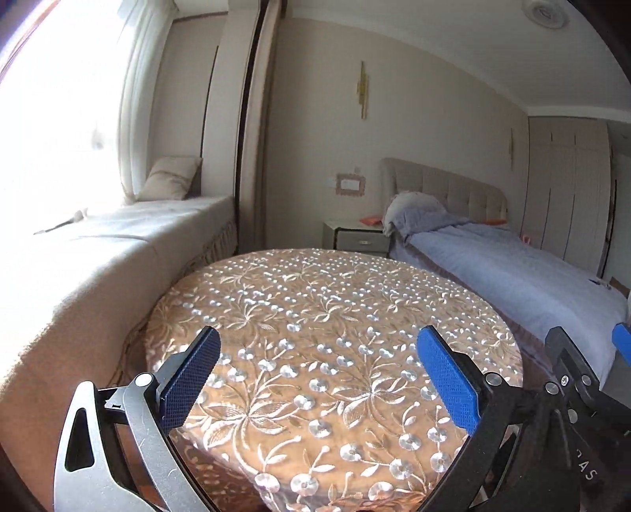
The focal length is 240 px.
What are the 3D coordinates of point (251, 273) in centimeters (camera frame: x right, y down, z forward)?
(-16.0, 2.5, 58.4)

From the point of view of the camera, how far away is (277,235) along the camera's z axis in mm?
2069

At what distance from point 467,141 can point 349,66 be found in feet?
4.95

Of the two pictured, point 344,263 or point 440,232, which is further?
point 440,232

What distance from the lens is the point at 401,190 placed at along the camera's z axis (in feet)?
6.55

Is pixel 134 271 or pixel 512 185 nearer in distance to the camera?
pixel 134 271

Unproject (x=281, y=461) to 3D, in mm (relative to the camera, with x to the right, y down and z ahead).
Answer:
(-33, 182, 167)

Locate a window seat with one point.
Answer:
[118,244]

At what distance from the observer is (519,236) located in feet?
8.73

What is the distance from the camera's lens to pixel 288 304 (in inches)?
18.05

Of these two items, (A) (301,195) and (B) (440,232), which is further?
(A) (301,195)

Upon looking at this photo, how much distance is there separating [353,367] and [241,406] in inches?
6.15

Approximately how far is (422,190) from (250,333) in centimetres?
216.9

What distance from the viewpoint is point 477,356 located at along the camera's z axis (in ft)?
1.05

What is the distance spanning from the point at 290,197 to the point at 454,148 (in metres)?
1.83

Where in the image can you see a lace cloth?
(327, 355)

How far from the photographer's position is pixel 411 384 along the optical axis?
27.5cm

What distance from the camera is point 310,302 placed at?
475mm

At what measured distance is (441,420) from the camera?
8.25 inches
